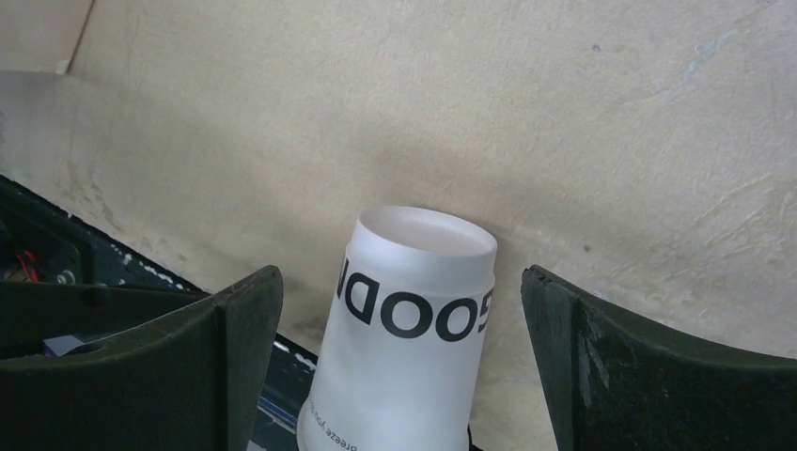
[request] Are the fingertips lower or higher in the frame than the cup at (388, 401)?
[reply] Higher.
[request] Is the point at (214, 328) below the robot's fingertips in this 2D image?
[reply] Yes.
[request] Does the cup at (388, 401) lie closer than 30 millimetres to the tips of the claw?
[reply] No.
